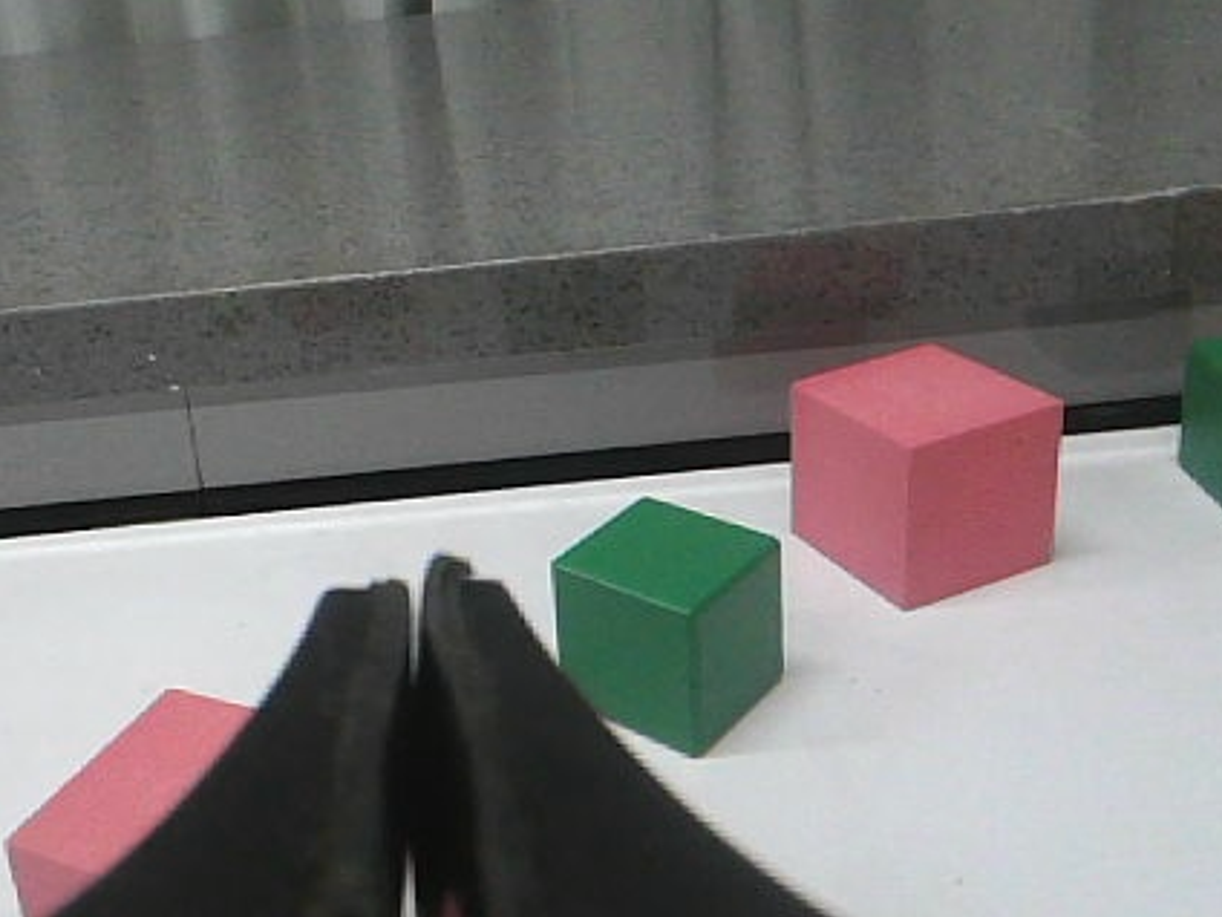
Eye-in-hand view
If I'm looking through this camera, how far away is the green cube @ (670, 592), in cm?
39.8cm

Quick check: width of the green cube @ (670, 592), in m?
0.065m

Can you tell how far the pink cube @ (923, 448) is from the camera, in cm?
44.1cm

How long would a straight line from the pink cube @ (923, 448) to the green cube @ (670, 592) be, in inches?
4.1in

